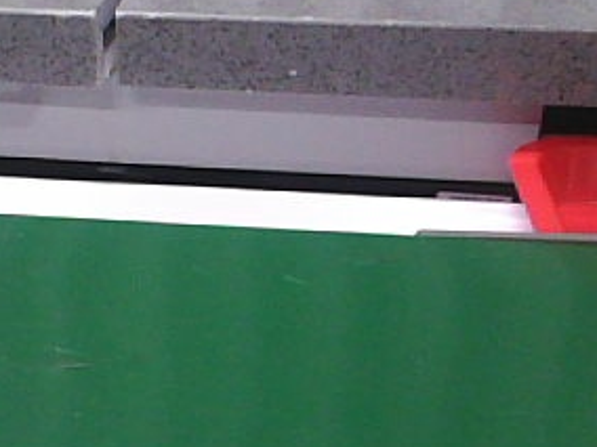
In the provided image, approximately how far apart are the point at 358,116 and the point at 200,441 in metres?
0.300

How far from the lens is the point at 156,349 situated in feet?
0.998

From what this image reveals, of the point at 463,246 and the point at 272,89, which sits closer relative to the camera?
the point at 463,246

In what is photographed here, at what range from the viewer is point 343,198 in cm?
54.8

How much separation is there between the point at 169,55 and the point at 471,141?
6.33 inches

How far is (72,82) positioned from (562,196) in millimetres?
254

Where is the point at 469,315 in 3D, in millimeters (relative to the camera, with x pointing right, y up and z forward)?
(53, -29, 327)

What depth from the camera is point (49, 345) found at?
30.4 centimetres

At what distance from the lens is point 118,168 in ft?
1.854

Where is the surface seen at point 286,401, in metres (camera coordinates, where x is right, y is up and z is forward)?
(-0.003, -0.050, 0.285)

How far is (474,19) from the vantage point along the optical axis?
1.662 ft

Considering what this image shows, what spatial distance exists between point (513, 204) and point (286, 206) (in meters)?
0.116

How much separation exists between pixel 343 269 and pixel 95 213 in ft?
0.700

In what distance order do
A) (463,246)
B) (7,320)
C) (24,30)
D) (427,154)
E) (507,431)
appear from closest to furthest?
1. (507,431)
2. (7,320)
3. (463,246)
4. (24,30)
5. (427,154)

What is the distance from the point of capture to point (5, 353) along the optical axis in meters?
0.299

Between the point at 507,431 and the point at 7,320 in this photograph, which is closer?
the point at 507,431

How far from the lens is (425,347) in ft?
1.020

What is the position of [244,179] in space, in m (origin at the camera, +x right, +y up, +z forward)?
(-0.029, 0.024, 0.561)

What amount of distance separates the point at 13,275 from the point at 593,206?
31.4 centimetres

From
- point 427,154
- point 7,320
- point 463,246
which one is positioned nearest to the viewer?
point 7,320

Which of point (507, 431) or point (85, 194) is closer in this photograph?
point (507, 431)

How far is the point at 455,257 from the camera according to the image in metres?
0.359

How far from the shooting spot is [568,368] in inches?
11.99
